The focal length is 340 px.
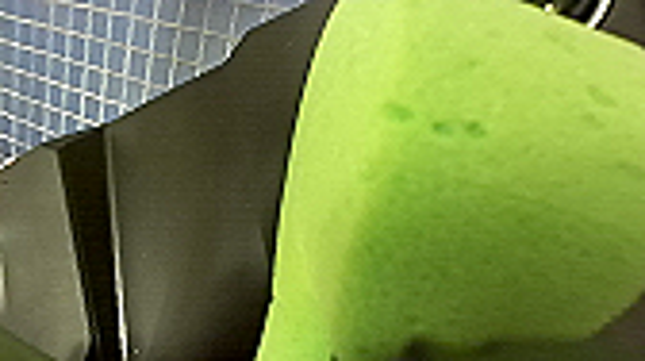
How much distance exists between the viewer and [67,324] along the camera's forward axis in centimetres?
30.2

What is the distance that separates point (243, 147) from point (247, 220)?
0.206 feet

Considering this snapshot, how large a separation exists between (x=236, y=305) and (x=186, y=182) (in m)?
0.111

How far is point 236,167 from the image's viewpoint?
26.5cm

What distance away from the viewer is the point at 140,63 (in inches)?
23.15

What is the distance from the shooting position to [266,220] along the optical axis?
22.0cm

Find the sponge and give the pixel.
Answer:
[462, 193]

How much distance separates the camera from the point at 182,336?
283 mm

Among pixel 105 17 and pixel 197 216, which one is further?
pixel 105 17

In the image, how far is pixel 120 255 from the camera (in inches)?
12.45

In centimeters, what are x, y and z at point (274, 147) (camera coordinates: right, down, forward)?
(-2.5, -2.3, 21.3)

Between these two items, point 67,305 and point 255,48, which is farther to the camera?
point 67,305

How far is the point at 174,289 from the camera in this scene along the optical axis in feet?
0.940

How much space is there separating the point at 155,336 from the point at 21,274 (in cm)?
16.2

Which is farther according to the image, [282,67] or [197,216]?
[197,216]

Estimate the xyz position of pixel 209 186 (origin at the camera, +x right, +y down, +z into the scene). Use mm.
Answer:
(-86, 2, 276)

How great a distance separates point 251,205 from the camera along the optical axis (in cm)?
25.6

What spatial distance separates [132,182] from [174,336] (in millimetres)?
146
